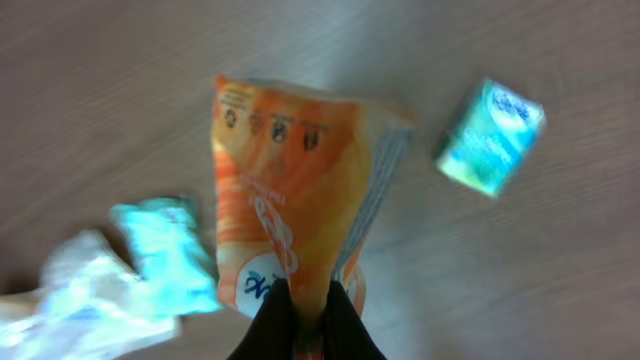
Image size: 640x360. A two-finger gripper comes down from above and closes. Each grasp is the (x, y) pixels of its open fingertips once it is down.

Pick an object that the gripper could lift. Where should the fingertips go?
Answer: [[430, 119], [514, 176]]

